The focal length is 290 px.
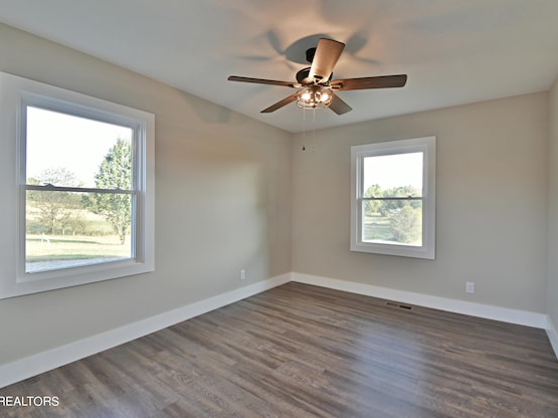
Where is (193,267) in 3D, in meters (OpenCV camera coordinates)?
(-0.99, 0.68, 3.44)

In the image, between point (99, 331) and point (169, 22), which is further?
point (99, 331)

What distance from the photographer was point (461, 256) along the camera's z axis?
3.45 m

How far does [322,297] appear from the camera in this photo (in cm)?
406

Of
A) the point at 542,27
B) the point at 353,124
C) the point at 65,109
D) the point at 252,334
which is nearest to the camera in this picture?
the point at 542,27

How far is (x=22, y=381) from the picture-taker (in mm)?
2216

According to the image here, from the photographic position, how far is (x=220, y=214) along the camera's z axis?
3771 mm

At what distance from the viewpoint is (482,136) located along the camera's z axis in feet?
10.9

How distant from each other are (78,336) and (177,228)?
4.15ft

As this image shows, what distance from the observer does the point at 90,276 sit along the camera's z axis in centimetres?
260

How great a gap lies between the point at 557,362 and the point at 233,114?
417cm

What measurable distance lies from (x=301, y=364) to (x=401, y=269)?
215cm

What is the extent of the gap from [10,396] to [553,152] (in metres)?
4.92

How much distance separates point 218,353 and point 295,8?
2.73m

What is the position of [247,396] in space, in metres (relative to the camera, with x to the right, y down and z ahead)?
(-0.21, 1.29, 2.03)

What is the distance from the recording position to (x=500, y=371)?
2.24 meters

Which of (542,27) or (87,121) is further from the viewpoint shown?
(87,121)

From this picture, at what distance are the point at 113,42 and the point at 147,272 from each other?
2.06 meters

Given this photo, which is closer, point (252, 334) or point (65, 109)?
point (65, 109)

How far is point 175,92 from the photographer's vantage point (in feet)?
10.5

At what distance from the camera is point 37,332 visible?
7.60 ft

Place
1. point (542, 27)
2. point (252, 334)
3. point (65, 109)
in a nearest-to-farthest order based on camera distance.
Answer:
1. point (542, 27)
2. point (65, 109)
3. point (252, 334)

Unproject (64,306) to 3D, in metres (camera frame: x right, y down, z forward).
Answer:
(-1.74, 0.80, 2.46)
